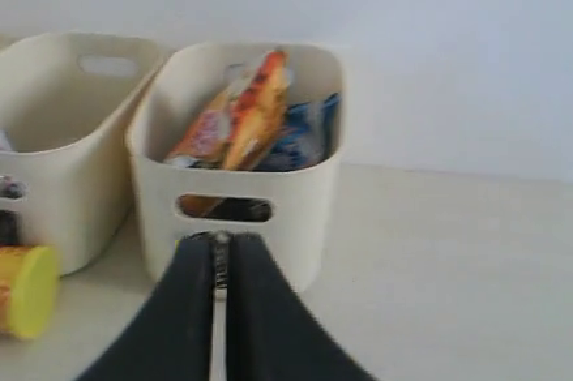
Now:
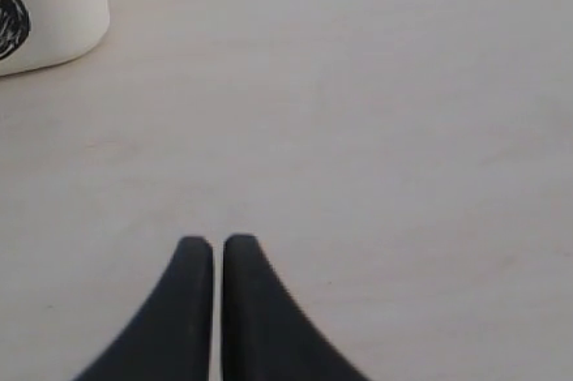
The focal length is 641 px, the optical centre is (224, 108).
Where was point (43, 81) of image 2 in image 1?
hidden
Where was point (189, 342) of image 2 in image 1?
on the gripper
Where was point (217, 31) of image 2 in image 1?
[410, 315]
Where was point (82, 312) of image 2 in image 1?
out of view
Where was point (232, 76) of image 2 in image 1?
[417, 373]
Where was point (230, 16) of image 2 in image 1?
[424, 300]
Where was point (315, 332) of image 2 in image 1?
on the gripper
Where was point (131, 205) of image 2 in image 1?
out of view
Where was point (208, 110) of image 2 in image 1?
out of view
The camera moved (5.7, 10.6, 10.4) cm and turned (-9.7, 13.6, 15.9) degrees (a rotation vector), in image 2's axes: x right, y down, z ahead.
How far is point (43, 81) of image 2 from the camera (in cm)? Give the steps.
Same point in image 1: hidden, so can't triangulate
Estimated depth ≈ 46.3 cm
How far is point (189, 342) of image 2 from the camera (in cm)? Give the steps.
Same point in image 1: it moves with the camera, so can't triangulate
Estimated depth ≈ 8.1 cm
